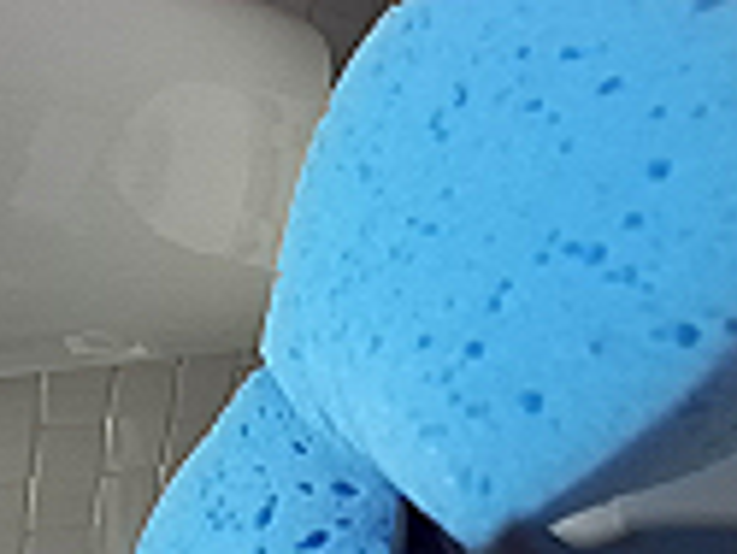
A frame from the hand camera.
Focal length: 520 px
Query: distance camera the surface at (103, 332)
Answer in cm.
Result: Around 36.6 cm.
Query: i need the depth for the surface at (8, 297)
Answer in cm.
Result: Depth: 33.5 cm.
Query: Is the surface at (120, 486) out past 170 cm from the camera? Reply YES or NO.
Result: NO.
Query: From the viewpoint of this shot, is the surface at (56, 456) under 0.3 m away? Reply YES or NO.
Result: NO.
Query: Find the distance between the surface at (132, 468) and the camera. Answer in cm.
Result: It's roughly 69.9 cm from the lens.
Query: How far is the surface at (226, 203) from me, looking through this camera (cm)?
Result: Somewhere near 37.5 cm.
